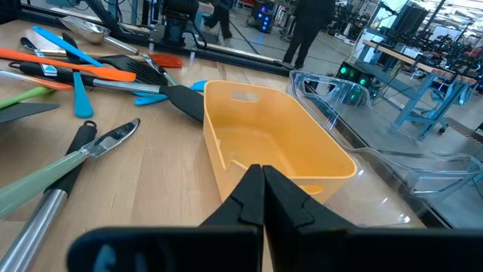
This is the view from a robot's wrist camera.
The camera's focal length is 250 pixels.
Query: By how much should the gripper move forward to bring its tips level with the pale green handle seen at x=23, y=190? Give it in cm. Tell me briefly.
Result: 6.3 centimetres or so.
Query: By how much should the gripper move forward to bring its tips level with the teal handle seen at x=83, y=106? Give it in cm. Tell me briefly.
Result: 23.3 centimetres or so.
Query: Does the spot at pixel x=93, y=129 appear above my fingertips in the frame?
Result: Yes.
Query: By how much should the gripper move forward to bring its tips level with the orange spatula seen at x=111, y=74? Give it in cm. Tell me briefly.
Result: 30.8 centimetres or so.
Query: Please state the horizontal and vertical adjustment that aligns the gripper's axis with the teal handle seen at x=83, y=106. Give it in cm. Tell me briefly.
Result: Move 22.8 centimetres to the left and 2.7 centimetres down.
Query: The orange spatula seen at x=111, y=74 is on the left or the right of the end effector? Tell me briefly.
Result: Left, judging by the image.
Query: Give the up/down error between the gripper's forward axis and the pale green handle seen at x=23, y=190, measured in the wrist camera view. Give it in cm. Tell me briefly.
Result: Approximately 5.0 centimetres down.
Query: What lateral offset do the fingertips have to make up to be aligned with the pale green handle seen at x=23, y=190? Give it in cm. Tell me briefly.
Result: 17.7 centimetres to the left, roughly.
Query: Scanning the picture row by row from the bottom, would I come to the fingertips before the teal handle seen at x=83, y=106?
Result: Yes.
